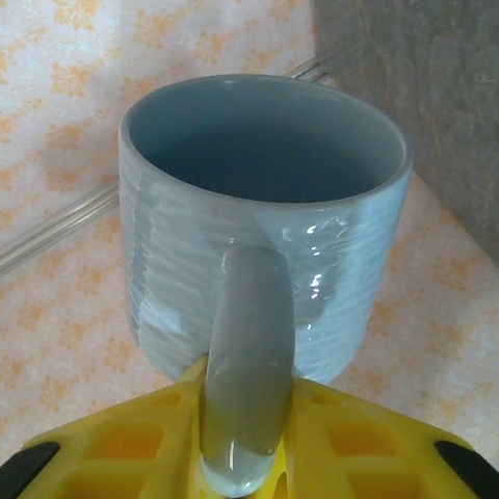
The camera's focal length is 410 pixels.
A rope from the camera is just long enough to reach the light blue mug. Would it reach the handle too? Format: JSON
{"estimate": "yes"}

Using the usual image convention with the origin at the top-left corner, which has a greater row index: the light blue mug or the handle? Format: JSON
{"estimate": "the handle"}

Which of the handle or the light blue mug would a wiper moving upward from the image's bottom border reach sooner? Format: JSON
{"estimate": "the handle"}

